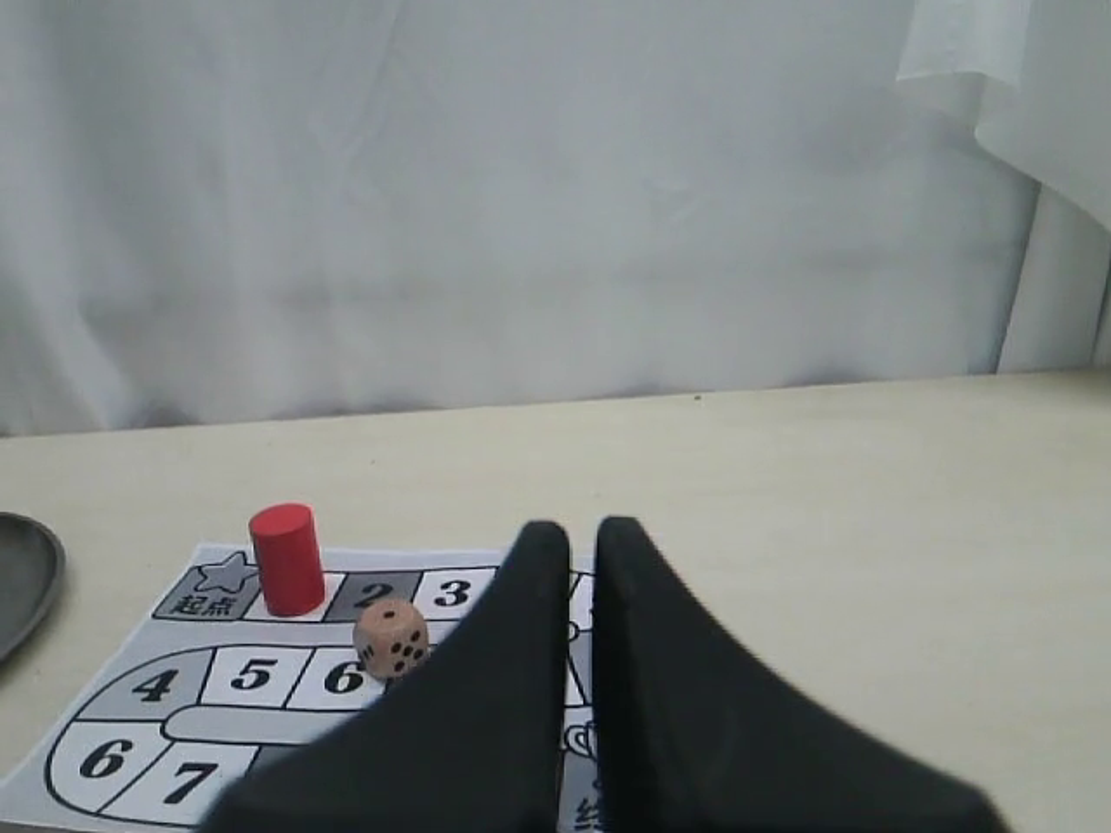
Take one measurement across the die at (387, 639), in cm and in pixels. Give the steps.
Real size ~ 3.6 cm
Edges: (358, 654), (424, 621)
Size in the image = sqrt((424 - 358)**2 + (654 - 621)**2) = 74 px
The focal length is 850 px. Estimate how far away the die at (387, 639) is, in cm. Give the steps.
Depth = focal length * real size / size in the image = 850 * 3.6 / 74 = 41.4 cm
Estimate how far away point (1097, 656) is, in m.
0.422
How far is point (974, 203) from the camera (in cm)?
69.8
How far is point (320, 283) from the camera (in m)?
0.696
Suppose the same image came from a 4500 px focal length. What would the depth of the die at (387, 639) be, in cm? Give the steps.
Depth = focal length * real size / size in the image = 4500 * 3.6 / 74 = 218.9 cm
